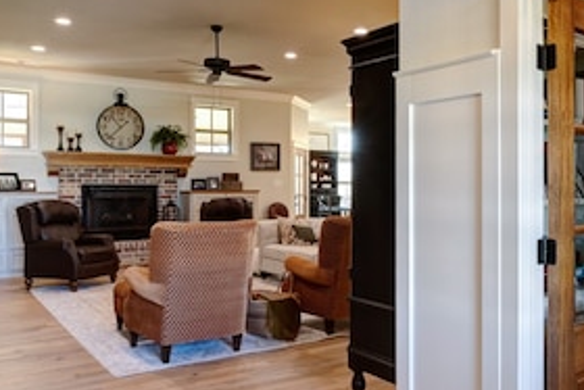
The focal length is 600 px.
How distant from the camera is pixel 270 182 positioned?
34.0ft

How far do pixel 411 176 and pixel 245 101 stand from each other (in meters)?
7.81

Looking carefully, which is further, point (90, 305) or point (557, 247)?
point (90, 305)

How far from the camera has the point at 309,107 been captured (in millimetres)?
11866

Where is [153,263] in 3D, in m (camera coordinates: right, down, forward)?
(-0.95, 0.49, 4.32)

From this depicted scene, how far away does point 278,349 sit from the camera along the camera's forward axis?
15.1 ft

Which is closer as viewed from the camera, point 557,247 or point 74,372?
point 557,247

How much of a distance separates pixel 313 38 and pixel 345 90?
3.45 meters

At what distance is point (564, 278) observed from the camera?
211cm

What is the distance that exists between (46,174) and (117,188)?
93cm

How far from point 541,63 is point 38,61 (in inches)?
292

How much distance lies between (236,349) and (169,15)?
317cm

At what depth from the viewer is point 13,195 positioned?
8478 mm

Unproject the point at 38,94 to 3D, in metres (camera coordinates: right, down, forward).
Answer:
(-3.44, -1.37, 8.81)

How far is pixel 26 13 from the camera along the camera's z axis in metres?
5.92

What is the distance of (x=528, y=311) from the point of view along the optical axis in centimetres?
207

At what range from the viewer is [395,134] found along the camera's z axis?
9.01 ft

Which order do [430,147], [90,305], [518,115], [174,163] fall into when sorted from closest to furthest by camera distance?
1. [518,115]
2. [430,147]
3. [90,305]
4. [174,163]

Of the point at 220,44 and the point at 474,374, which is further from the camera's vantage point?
the point at 220,44

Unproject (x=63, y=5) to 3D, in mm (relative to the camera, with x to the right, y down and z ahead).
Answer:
(-1966, -1657, 5604)

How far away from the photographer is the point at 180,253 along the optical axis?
4.21 metres

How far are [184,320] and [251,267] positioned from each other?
603 mm

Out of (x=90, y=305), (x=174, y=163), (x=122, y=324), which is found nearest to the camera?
(x=122, y=324)
